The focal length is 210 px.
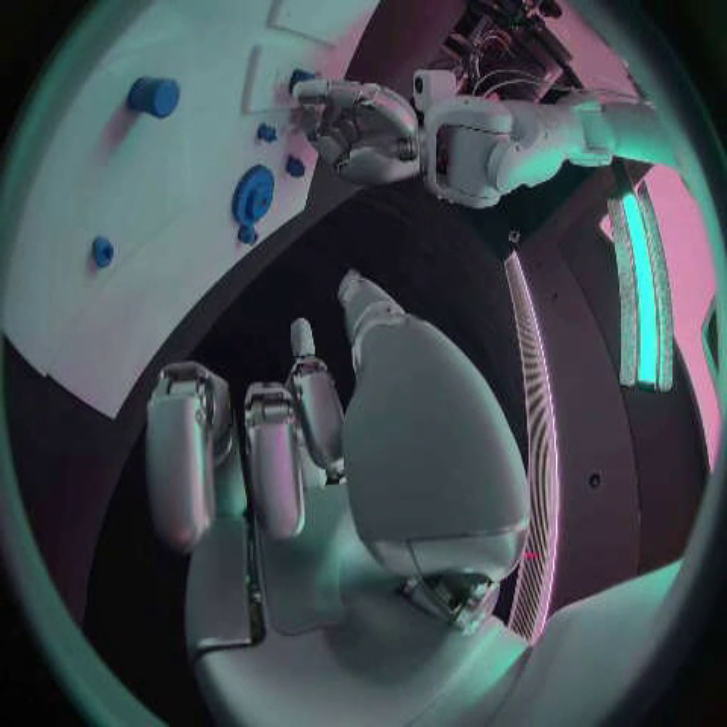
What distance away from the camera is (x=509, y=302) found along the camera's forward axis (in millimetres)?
1604

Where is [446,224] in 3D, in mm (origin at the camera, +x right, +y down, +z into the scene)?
(756, -960, 1515)

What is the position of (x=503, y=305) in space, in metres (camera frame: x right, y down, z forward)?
(1.285, -0.411, 1.509)

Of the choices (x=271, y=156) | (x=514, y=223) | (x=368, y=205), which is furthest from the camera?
(x=514, y=223)

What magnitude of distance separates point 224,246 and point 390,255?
0.98m

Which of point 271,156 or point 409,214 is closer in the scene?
point 271,156

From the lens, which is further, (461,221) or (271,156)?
(461,221)

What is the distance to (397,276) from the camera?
3.303 feet

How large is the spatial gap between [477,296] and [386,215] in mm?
803

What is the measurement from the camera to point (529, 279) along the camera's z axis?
4.962 feet

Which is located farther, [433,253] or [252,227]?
[433,253]

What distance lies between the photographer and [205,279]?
195 mm

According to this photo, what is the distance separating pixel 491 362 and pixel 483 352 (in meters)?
0.08

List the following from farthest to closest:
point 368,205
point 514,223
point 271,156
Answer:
point 514,223 > point 368,205 > point 271,156

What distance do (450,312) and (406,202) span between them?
82.0 cm

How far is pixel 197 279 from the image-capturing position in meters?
0.18

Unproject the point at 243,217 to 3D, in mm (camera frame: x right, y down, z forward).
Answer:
(-130, -132, 185)

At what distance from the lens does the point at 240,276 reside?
0.933ft

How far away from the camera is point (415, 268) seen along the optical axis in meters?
1.10

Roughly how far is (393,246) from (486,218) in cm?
168.2

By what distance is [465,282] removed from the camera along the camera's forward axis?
4.278 ft

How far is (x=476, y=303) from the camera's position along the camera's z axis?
1.27m

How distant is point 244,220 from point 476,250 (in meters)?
2.03
